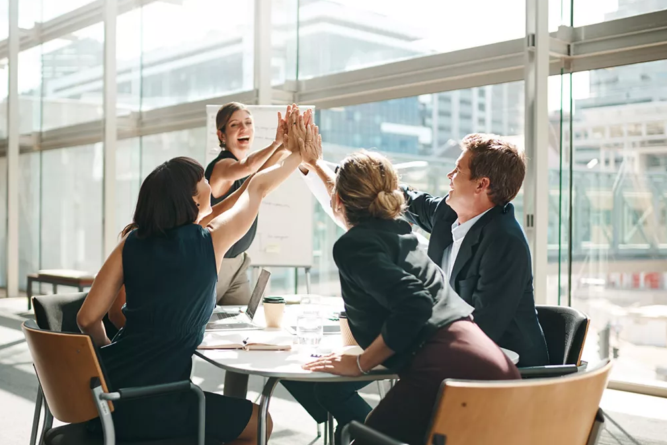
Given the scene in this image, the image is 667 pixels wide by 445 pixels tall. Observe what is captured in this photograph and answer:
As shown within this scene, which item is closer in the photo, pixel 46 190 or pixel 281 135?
pixel 281 135

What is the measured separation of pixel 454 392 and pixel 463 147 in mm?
1333

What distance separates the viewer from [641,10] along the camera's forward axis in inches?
183

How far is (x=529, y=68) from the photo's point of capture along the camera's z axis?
477cm

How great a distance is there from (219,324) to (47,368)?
2.67ft

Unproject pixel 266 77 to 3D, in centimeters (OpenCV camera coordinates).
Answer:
(-62, -135, 673)

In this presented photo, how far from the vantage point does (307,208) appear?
5.87m

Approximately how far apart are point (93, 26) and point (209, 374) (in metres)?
5.02

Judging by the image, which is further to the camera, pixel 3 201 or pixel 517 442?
pixel 3 201

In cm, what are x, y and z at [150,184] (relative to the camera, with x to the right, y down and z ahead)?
(-58, -12, 226)

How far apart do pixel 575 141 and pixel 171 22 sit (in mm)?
4609

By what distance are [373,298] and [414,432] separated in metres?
0.38

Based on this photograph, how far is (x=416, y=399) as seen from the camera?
6.02 ft

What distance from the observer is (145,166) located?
7.91 meters

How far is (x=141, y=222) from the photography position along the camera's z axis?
7.36 feet

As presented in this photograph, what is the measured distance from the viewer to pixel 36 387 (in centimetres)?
492

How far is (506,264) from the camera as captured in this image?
2.40m

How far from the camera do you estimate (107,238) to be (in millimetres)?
7841

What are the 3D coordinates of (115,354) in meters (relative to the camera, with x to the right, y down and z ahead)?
(-0.69, 0.42, 2.24)

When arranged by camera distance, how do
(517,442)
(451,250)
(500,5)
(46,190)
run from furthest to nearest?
(46,190) → (500,5) → (451,250) → (517,442)

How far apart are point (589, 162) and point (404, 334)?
138 inches

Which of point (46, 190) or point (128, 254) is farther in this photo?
point (46, 190)

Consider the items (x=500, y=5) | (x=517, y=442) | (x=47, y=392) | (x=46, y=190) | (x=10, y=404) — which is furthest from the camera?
(x=46, y=190)
